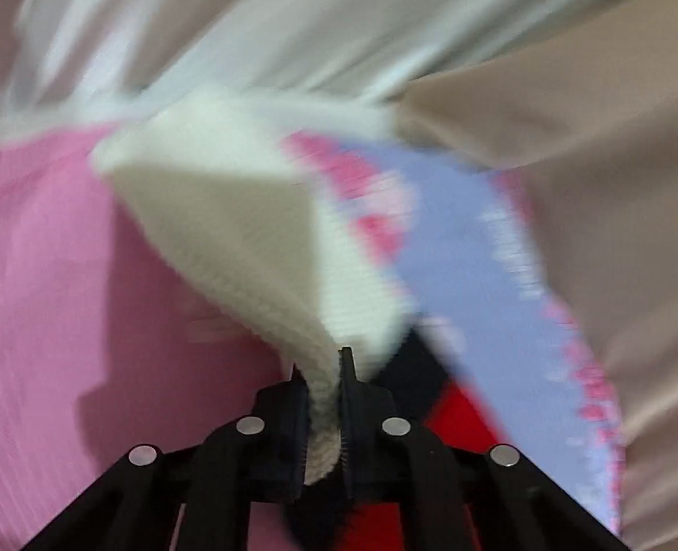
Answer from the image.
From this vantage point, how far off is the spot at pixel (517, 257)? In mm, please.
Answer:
251 millimetres
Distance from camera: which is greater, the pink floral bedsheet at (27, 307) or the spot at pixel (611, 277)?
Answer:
the spot at pixel (611, 277)
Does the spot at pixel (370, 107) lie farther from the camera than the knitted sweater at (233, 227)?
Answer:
yes
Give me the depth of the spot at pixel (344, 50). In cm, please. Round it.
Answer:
18 centimetres
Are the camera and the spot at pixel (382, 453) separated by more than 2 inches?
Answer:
yes
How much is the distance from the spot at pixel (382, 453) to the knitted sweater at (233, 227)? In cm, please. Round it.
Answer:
10 centimetres
